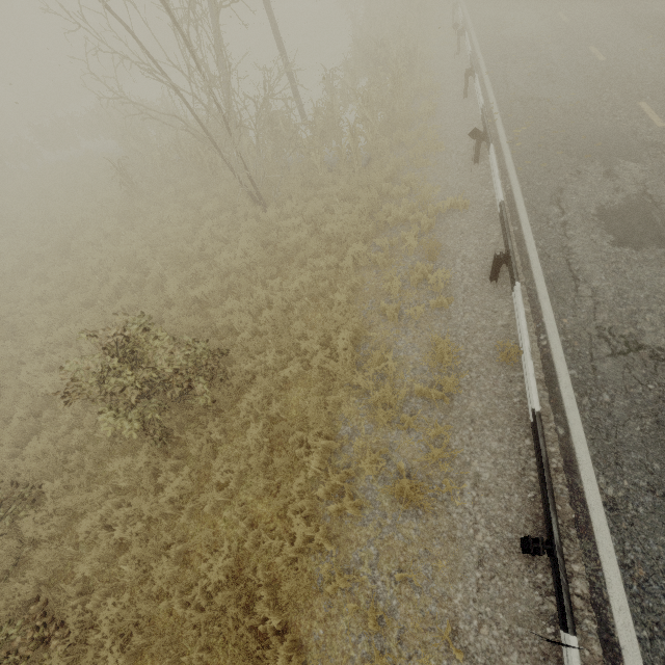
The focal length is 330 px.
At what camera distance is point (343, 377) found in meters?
6.52

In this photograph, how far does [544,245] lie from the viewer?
7320 millimetres

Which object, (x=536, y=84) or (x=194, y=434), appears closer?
(x=194, y=434)

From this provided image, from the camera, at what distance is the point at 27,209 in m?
16.6

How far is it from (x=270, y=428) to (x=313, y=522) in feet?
6.58

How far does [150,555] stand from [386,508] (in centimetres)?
386

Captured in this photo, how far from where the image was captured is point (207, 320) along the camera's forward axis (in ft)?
28.1

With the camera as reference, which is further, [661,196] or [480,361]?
[661,196]

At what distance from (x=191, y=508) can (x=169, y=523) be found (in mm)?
492

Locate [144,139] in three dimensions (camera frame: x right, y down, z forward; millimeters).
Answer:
(-8924, -9171, 15820)

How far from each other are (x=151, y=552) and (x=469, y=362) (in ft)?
21.0

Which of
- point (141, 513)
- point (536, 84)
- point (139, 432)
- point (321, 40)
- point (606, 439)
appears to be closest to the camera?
point (606, 439)

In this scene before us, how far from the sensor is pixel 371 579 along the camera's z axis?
4.66m

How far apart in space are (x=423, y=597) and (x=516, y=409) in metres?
3.13

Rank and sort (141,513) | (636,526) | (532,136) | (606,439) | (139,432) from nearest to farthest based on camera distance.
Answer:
(636,526) < (606,439) < (141,513) < (139,432) < (532,136)

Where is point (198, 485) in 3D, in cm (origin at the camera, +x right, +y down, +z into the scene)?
(-251, 288, 625)

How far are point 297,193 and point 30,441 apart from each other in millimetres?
9858

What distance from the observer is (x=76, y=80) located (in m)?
31.8

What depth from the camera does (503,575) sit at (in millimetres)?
4359

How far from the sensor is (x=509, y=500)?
15.9 feet

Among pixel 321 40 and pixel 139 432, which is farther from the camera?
pixel 321 40

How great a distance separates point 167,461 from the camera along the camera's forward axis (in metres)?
6.32
